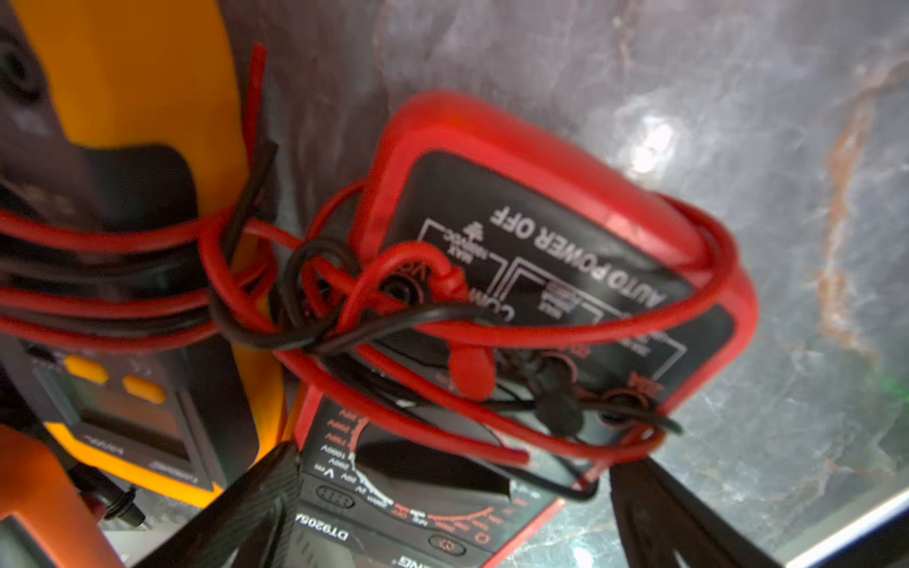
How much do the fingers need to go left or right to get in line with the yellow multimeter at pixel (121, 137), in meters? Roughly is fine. left 0.06 m
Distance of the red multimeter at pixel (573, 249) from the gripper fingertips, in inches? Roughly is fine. 3 in
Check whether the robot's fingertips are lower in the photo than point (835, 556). no
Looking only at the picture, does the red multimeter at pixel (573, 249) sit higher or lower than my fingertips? higher
